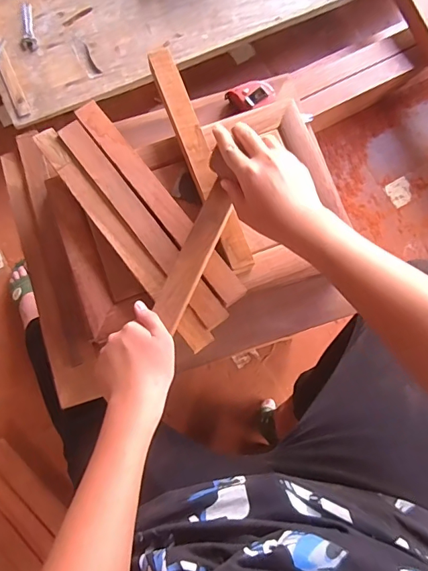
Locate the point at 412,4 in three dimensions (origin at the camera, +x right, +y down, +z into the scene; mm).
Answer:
(516, -732, 1192)

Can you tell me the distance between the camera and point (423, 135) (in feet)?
4.21

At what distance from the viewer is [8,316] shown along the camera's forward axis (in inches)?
43.21

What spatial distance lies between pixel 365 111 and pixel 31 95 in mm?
909

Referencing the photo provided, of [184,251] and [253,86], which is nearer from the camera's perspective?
[184,251]

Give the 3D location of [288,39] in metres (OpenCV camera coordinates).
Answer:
(0.213, -0.704, 1.293)

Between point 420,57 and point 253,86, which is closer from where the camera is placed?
point 253,86

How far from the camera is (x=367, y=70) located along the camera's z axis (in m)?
1.21

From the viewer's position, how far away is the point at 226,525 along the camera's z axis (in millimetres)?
378

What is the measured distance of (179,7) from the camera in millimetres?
1177

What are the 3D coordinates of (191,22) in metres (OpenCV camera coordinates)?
(-0.060, -0.687, 1.173)

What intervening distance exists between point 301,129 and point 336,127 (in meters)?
0.64

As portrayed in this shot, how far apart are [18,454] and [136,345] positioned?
0.76 meters

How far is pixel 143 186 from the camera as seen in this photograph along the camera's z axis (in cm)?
57.5

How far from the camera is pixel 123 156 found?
0.58m

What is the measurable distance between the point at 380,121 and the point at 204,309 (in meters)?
1.02

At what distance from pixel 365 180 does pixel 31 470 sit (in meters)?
1.13

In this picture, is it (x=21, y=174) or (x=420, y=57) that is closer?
(x=21, y=174)

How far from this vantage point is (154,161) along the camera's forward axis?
62.1 cm

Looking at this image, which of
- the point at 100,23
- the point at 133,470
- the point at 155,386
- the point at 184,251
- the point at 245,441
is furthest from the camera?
the point at 100,23

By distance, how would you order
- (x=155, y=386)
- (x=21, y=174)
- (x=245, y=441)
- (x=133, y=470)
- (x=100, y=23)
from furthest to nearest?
(x=100, y=23) → (x=245, y=441) → (x=21, y=174) → (x=155, y=386) → (x=133, y=470)

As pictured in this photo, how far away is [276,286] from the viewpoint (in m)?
0.61

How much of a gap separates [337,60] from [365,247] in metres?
1.00
